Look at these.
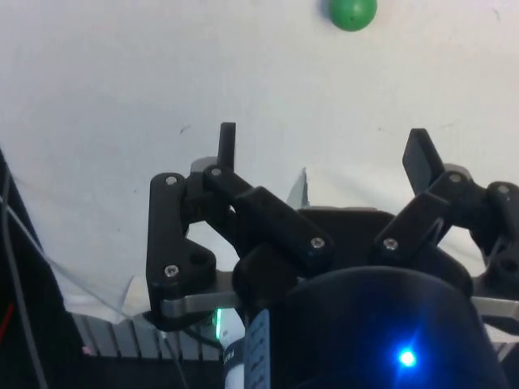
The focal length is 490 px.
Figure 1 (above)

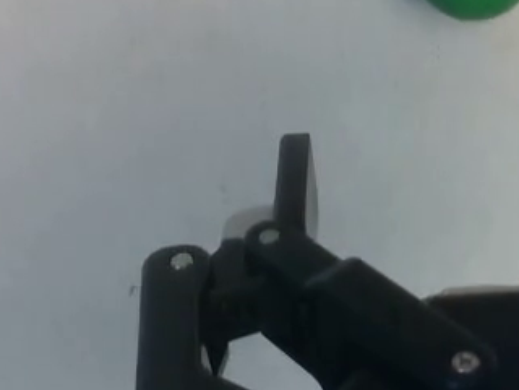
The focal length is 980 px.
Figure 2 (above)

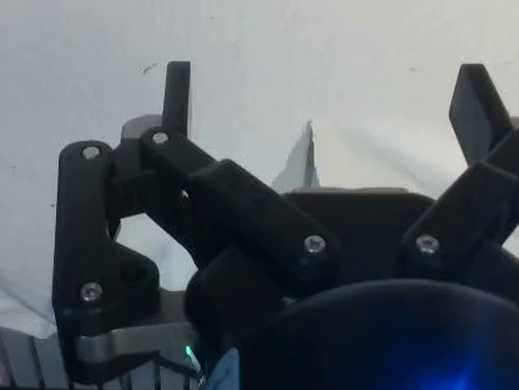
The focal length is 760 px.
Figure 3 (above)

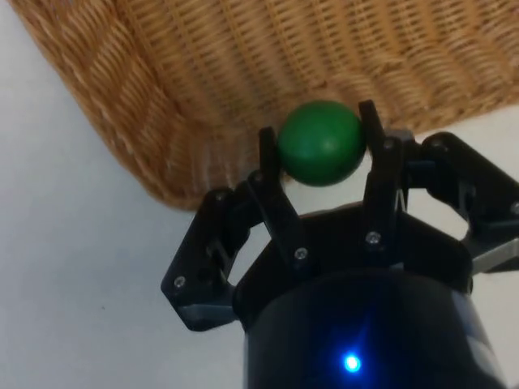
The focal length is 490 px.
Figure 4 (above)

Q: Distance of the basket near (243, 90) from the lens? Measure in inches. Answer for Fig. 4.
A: 13.1 inches.
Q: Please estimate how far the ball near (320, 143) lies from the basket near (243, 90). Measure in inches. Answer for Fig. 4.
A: 6.0 inches.
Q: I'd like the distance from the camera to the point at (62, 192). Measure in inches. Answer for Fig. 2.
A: 18.0 inches.
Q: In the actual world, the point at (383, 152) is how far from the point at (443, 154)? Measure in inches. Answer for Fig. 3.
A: 2.2 inches.
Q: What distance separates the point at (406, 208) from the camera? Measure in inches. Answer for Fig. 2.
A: 17.4 inches.
